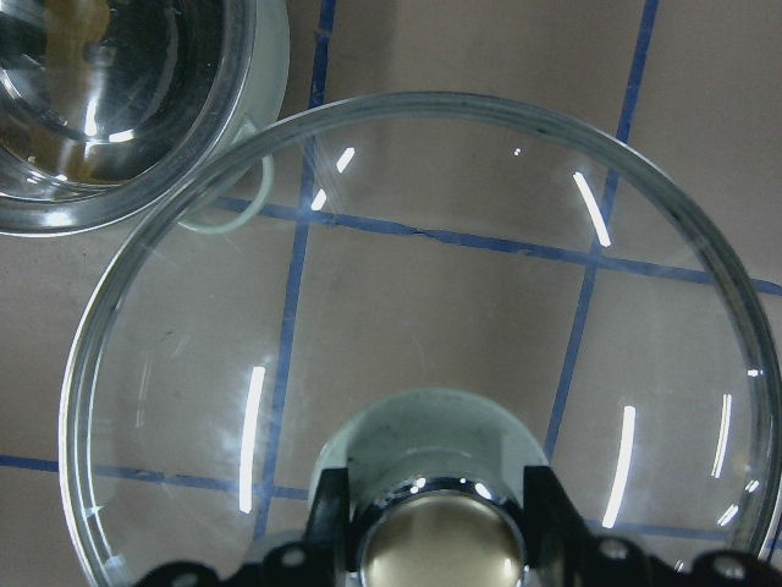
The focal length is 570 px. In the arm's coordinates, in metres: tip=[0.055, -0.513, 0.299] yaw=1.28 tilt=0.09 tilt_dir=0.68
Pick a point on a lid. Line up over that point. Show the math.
Lid: at (428, 318)
Where the gripper would land: (435, 500)
Offset right in the picture ≈ 0.036 m
Offset up in the picture ≈ -0.008 m (measured parallel to the ground, though from here the point appears above the landing spot)
Picture right, in the arm's axes = (cos(yaw), sin(yaw)) = (cos(1.28), sin(1.28)) = (0.287, 0.958)
Picture up, in the arm's axes = (-sin(yaw), cos(yaw)) = (-0.958, 0.287)
Move = offset right × picture right + offset up × picture up = 0.036 × (0.287, 0.958) + (-0.008) × (-0.958, 0.287) = (0.018, 0.032) m
Target = tip + move = (0.055, -0.513) + (0.018, 0.032) = (0.073, -0.481) m
Length of the move = √(0.018² + 0.032²) = 0.037 m
Lined up to begin with (within 0.02 m)? 0.037 ≥ 0.02, so no
